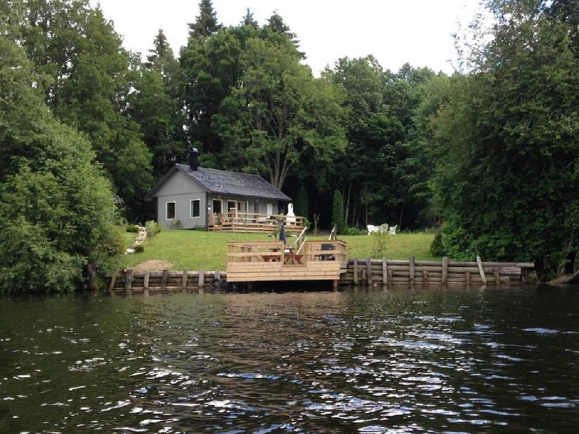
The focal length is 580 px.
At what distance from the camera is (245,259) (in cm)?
2731

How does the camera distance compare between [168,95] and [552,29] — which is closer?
[552,29]

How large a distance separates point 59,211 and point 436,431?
946 inches

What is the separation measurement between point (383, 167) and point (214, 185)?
62.0 ft

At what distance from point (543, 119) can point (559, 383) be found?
20.1m

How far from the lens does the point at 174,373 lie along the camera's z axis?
967 cm

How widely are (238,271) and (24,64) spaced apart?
17.1 meters

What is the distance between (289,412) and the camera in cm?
740

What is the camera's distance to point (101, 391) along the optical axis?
8653 mm

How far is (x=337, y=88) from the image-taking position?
59122 millimetres

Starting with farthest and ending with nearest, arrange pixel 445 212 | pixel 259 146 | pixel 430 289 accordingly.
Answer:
pixel 259 146 > pixel 445 212 > pixel 430 289

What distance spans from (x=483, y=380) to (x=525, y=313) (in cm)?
839

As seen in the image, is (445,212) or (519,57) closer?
(519,57)

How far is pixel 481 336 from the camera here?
41.1 ft

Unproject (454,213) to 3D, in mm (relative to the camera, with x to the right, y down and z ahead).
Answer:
(8908, -173, 30696)

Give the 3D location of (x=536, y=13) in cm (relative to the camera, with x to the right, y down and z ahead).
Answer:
(1218, -1004, 2802)

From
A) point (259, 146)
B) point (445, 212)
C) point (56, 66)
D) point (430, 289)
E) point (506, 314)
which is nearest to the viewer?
point (506, 314)

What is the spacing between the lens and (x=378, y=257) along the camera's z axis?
30.9 meters

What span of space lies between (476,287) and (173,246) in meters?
18.0

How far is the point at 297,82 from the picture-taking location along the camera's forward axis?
55.6m

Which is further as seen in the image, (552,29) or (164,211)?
(164,211)

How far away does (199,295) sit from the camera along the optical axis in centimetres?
2448

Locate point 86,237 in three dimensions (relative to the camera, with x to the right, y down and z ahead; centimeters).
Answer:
(-965, 99, 2786)
